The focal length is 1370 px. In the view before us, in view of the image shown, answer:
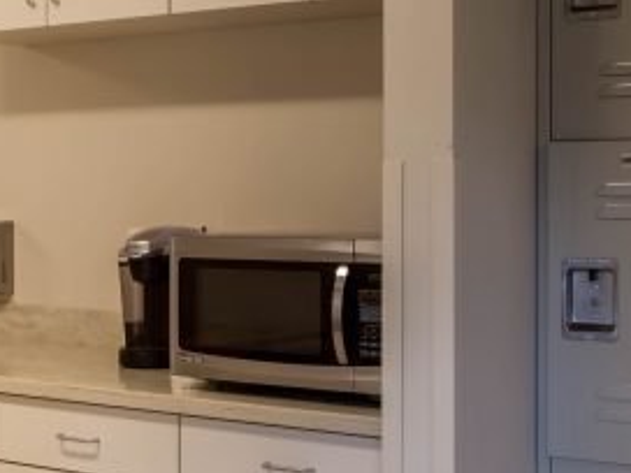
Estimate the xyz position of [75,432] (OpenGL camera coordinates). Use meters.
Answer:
(-0.52, -0.42, -2.92)

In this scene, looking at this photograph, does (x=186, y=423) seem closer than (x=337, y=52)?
Yes

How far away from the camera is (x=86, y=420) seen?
2.90 metres

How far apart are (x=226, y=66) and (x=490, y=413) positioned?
4.36ft

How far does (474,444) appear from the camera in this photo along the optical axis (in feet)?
8.16

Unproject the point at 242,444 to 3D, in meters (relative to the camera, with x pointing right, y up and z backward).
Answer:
(-0.14, -0.41, -2.69)

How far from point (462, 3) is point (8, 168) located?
74.6 inches

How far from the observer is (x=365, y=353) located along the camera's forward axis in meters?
2.59

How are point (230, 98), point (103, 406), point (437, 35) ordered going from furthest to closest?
point (230, 98) → point (103, 406) → point (437, 35)

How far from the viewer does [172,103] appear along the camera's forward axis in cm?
360

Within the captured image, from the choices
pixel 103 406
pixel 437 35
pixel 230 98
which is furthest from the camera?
pixel 230 98

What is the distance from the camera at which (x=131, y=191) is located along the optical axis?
12.1 ft

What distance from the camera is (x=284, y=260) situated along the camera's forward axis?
272cm

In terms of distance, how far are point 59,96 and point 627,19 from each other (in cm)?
170

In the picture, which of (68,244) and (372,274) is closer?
(372,274)

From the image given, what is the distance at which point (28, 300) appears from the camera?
12.7 feet

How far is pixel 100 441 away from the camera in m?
2.88

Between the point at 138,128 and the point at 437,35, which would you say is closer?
the point at 437,35

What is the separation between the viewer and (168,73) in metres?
3.61

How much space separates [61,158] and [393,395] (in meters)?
1.68

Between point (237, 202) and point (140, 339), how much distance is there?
1.55ft

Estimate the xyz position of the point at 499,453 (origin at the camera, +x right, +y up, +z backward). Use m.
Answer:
(0.35, -0.41, -2.62)

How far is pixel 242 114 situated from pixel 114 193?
0.47 meters
